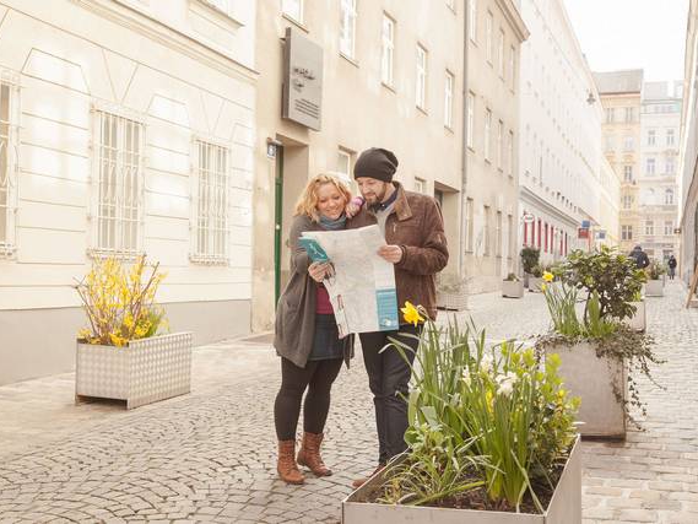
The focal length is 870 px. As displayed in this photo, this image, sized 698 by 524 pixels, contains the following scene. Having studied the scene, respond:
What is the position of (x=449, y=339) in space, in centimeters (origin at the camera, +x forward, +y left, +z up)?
(354, -41, -32)

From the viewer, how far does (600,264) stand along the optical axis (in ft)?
21.0

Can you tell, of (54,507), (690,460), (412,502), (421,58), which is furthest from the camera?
(421,58)

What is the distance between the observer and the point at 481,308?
66.7 ft

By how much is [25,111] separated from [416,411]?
639 cm

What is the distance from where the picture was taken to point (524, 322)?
53.3 feet

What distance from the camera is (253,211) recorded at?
42.4ft

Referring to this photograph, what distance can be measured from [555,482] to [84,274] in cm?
718

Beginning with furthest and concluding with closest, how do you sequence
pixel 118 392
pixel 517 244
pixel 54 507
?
pixel 517 244 > pixel 118 392 > pixel 54 507

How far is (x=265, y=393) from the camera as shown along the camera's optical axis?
7656 mm

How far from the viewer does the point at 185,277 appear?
11073 mm

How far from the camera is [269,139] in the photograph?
1333cm

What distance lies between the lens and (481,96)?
27.3 m

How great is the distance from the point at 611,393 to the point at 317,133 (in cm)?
993

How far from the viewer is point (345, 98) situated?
52.6 feet

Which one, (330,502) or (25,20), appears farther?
(25,20)

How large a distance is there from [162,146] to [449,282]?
9.64m

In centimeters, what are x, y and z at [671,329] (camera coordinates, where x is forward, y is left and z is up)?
(1499, -562, -117)

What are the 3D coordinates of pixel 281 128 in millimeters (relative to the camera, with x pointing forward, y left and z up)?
(13671, 1061, 2105)

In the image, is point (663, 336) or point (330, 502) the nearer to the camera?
point (330, 502)

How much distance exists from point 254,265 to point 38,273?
4.83 metres

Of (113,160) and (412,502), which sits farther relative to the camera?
(113,160)

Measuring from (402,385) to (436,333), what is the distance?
87 cm
